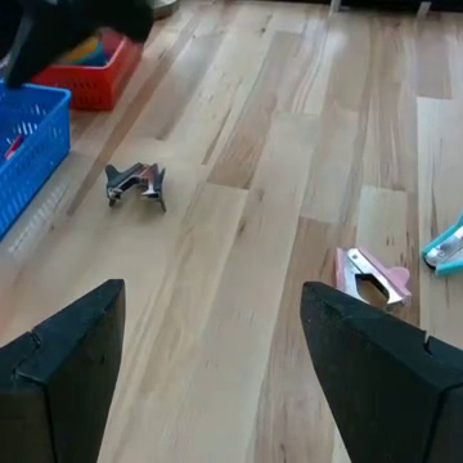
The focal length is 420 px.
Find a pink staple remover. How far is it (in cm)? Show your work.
Location: (359, 265)
Endpoints: (336, 262), (409, 296)
Span in the image = sqrt((409 - 336)**2 + (296 - 262)**2) = 81 px
Physical span ~ 4.9 cm
Depth = focal length * physical span / span in the image = 420 * 4.9 / 81 = 25.4 cm
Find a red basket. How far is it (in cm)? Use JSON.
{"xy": [95, 84], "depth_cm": 41.3}
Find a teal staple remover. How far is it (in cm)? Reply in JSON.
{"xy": [450, 257], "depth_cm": 28.4}
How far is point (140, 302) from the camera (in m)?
0.293
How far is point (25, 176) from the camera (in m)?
0.341
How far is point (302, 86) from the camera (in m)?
0.444
